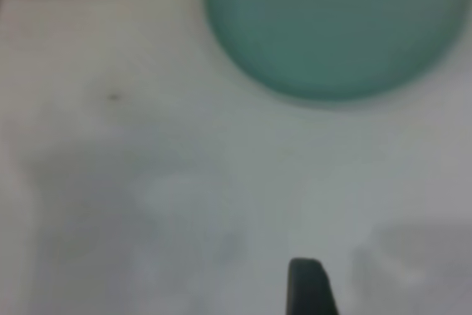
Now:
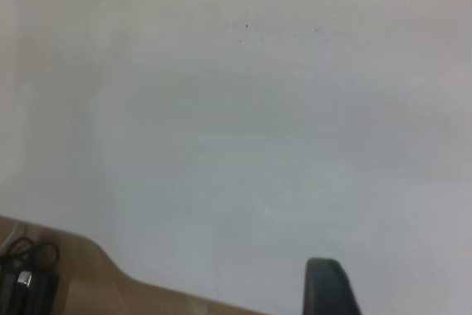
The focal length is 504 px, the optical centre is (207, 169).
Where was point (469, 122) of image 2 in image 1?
out of view
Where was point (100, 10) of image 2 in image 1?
[122, 133]
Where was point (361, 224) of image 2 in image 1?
out of view
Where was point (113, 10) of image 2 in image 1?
[136, 133]
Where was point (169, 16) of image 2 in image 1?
[199, 140]
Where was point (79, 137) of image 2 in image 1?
[104, 291]
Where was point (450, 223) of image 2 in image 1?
out of view
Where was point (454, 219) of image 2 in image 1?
out of view
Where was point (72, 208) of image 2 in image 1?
out of view
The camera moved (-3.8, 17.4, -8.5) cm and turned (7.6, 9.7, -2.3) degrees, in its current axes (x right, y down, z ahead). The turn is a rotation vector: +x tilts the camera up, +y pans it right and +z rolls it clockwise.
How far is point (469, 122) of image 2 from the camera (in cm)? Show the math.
Same point in image 1: out of view, so can't triangulate
Depth ≈ 42.7 cm
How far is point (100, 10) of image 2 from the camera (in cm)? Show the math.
Same point in image 1: (122, 133)
Lens distortion: small
Without the rotation = (122, 133) rotated by (-7.6, -9.7, 2.3) degrees = (31, 195)
Shift in y = 195 − 10 = 185 px
Pixels from centre = 195 − 169 = 26 px
Depth = (focal length × move down − pixels from centre × move ahead) ÷ shift = (504 × 17.4 − 26 × (-8.5)) ÷ 185 = (8769.6 − (-221)) ÷ 185 = 8990.6 ÷ 185 = 48.6 cm
